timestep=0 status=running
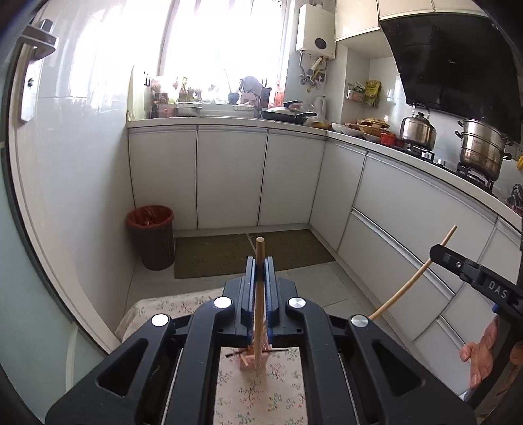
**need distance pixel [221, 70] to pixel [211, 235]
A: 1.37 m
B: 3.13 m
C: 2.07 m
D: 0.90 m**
A

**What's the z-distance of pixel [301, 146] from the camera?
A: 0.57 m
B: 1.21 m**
B

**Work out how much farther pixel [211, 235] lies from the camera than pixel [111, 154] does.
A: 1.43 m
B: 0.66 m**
B

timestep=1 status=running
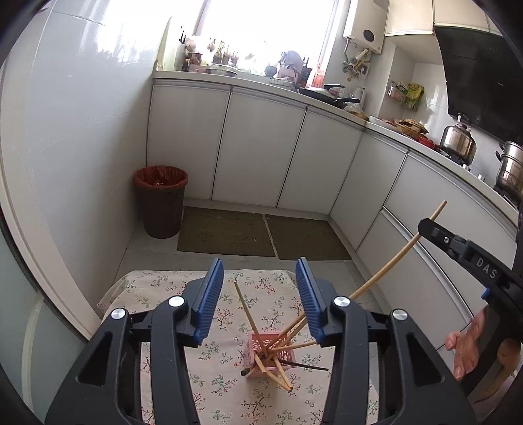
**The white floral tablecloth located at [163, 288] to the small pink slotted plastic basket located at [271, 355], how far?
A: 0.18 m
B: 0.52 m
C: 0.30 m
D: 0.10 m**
C

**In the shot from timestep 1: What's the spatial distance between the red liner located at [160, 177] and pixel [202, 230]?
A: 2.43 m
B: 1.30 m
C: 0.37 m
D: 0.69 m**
C

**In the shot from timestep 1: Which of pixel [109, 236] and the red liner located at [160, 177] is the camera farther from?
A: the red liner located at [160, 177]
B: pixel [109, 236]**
A

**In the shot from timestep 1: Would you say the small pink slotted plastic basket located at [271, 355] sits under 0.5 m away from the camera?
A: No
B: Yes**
B

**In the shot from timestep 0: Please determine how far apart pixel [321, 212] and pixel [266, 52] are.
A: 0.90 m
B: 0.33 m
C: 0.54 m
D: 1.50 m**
D

